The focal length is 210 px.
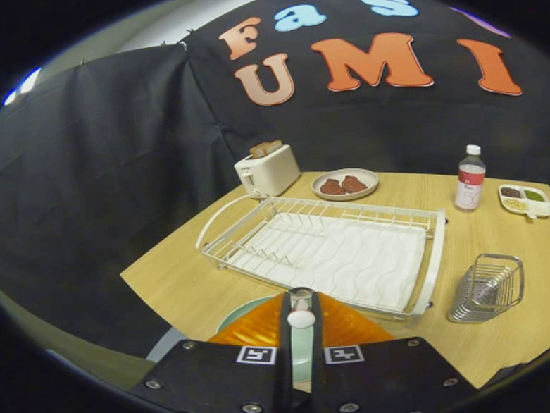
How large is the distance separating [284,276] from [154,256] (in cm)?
47.8

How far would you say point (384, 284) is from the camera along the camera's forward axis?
286 mm

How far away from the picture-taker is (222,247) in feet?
1.665

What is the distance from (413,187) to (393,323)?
1.369 ft

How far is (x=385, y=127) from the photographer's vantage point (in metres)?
0.546

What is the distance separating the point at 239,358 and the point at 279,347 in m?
0.022

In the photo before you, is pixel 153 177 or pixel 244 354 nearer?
pixel 244 354

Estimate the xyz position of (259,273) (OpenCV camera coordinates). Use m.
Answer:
(-0.033, 0.136, 0.404)

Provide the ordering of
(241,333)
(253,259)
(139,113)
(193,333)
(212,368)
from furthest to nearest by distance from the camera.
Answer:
1. (139,113)
2. (253,259)
3. (193,333)
4. (241,333)
5. (212,368)

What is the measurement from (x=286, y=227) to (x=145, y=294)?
0.425 metres

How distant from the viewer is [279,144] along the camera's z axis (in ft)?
2.227

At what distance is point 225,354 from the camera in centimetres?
6.5

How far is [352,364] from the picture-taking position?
5.5cm

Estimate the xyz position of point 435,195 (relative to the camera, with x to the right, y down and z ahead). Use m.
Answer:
(0.429, -0.037, 0.422)

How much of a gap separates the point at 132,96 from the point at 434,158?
50.11 inches

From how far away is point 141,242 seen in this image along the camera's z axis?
0.828 metres

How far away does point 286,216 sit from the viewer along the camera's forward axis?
0.546 meters

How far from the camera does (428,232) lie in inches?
12.86

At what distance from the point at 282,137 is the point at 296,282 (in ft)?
2.005

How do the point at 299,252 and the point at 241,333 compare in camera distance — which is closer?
the point at 241,333

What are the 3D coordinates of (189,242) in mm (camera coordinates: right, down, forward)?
(-279, 113, 608)

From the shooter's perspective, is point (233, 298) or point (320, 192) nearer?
point (233, 298)

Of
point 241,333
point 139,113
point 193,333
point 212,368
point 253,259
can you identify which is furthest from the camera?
point 139,113
